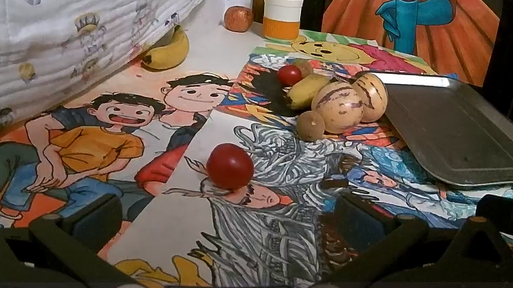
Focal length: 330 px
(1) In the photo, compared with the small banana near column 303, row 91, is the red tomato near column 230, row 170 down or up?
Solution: down
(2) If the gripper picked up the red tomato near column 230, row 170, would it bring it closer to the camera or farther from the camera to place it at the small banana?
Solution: farther
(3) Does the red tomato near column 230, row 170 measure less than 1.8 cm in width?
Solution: no
